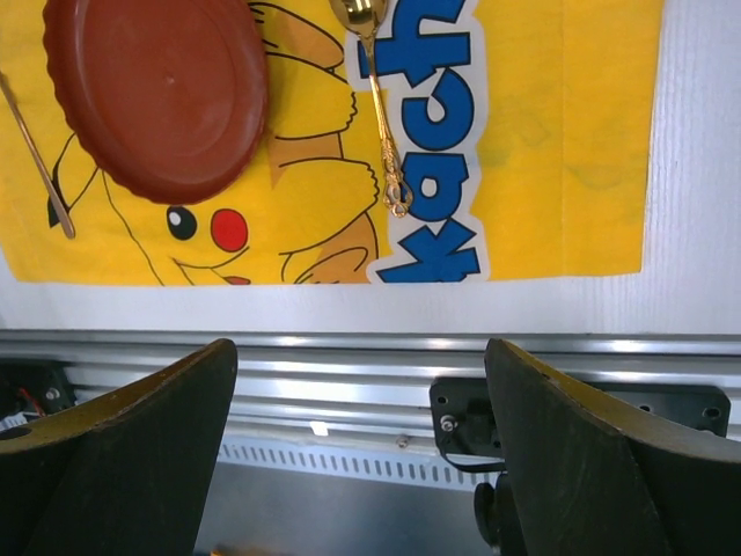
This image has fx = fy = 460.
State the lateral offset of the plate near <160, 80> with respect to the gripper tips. 0.144 meters to the left
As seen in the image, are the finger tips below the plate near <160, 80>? yes
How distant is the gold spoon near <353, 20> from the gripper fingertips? 0.206 meters
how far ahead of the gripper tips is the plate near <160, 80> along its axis 0.233 meters
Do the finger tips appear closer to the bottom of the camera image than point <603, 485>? no
